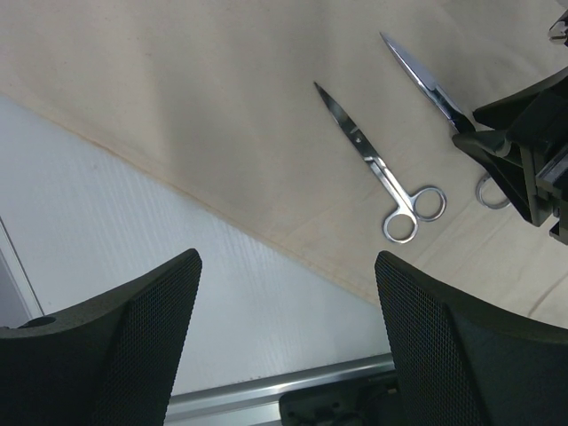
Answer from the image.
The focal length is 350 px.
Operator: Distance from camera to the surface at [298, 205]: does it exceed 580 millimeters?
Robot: nope
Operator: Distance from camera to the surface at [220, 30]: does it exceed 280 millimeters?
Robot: nope
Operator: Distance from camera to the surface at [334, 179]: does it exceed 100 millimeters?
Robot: yep
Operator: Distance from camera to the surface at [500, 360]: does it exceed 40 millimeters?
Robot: yep
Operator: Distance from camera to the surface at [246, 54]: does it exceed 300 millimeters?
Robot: nope
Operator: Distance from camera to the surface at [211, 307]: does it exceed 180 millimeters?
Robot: yep
